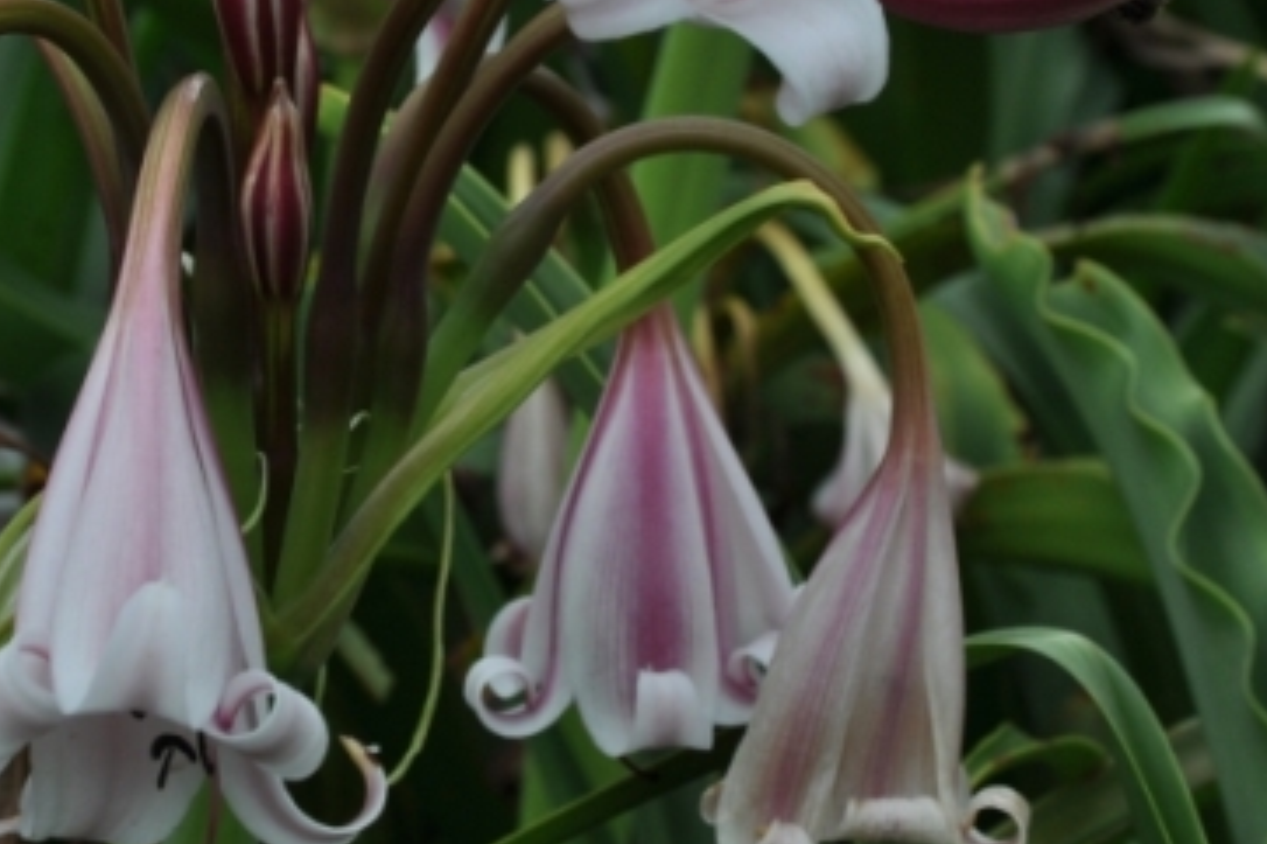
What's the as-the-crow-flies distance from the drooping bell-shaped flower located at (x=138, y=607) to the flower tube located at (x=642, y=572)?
4.7 in

